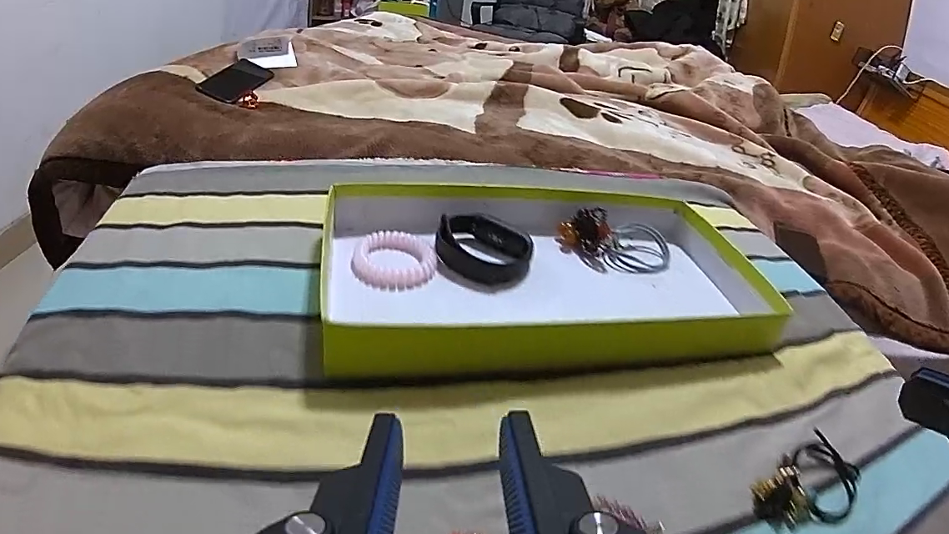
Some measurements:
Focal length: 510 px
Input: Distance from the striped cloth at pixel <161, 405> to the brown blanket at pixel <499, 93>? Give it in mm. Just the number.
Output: 860
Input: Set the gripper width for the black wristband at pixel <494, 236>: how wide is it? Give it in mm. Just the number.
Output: 61
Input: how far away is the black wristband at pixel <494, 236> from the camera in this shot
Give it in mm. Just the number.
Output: 339
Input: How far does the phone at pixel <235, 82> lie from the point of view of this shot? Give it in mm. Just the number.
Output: 792
